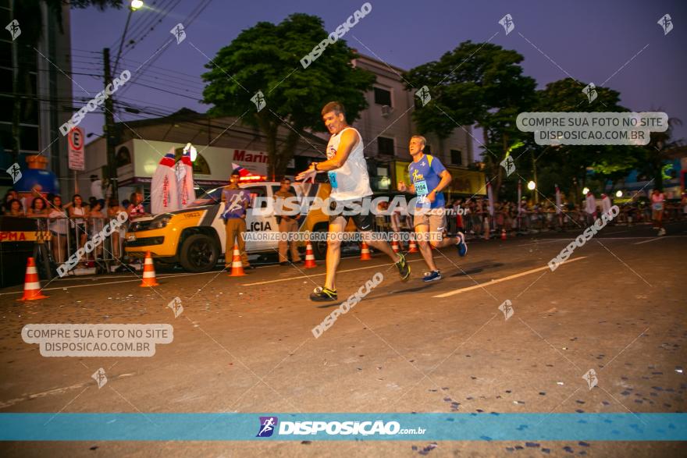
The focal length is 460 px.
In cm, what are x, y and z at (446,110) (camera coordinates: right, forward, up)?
(703, 3111, 806)

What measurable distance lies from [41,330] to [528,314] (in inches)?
180

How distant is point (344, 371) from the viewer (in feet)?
9.14

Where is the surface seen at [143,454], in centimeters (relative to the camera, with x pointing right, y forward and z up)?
(-82, 187, -92)

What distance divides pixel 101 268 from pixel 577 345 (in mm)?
10629

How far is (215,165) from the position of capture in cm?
2570

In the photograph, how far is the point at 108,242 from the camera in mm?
11266

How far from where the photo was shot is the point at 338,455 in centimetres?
184

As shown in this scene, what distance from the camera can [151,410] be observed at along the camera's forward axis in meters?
2.32

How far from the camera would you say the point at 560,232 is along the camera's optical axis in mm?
22812

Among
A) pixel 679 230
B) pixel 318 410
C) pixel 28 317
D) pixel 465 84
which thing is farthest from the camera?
pixel 465 84

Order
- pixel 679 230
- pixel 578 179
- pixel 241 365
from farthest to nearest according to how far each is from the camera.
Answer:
pixel 578 179 > pixel 679 230 > pixel 241 365

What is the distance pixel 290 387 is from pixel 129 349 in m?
1.67

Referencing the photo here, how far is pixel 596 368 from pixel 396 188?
101ft

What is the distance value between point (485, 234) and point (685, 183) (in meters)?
17.3

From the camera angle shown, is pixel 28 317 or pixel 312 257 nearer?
pixel 28 317

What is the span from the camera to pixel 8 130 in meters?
21.8

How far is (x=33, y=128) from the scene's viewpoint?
71.7ft

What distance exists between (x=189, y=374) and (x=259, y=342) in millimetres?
742

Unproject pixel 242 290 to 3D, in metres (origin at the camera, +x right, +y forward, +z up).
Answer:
(-1.44, 6.50, -0.88)

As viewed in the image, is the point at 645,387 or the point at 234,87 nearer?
the point at 645,387

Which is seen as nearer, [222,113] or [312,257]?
[312,257]

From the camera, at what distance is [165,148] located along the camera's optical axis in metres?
23.8
